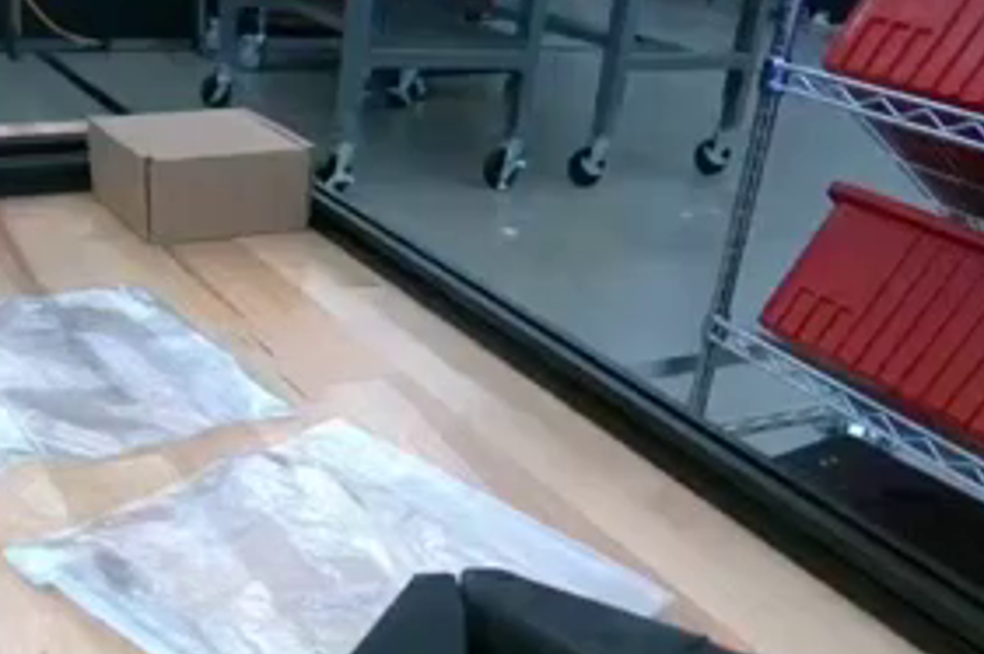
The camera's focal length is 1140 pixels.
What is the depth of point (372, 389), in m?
0.510
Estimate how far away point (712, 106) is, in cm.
425.2
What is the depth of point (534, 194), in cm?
349.9
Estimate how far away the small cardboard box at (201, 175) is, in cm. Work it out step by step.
Real size: about 13.5 cm
Edge pixels: (94, 183), (311, 168)
Size in pixels = sqrt((311 - 94)^2 + (183 - 168)^2) = 218 px
Distance from the camera = focal length * real size / size in pixels = 1140 * 13.5 / 218 = 70.6 cm
